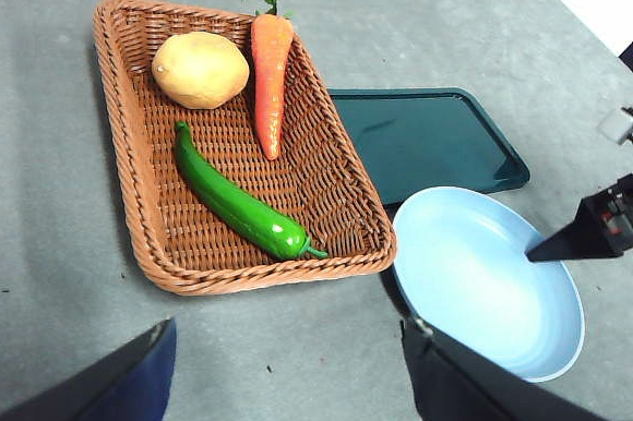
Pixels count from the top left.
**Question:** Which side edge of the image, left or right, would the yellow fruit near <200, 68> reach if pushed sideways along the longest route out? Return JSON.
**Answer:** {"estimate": "right"}

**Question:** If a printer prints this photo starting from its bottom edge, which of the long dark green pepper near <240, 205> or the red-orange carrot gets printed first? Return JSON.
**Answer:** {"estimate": "the long dark green pepper"}

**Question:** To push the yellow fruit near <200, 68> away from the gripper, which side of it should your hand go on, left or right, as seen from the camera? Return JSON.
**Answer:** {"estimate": "right"}

